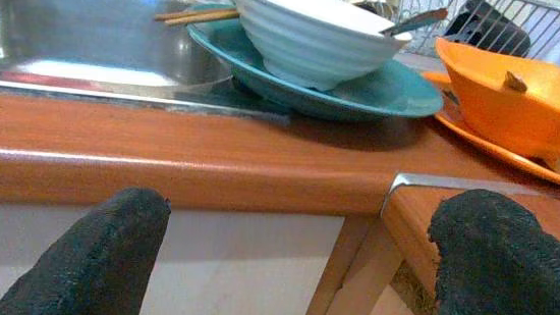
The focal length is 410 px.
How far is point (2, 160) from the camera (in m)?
0.213
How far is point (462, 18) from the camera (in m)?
0.579
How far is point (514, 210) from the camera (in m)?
0.083
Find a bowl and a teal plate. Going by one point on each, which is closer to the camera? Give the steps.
Bowl: pixel (317, 41), depth: about 29.7 cm
Teal plate: pixel (392, 92), depth: about 37.4 cm
Comparison: 29.7 < 37.4
Answer: bowl
